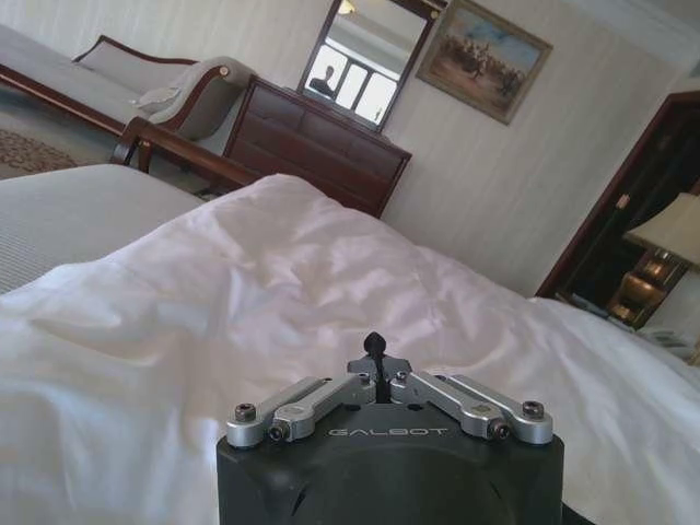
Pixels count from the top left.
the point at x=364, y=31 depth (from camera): 3.0 m
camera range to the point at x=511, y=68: 3.1 m
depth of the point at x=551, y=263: 3.6 m
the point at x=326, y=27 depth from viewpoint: 3.0 m
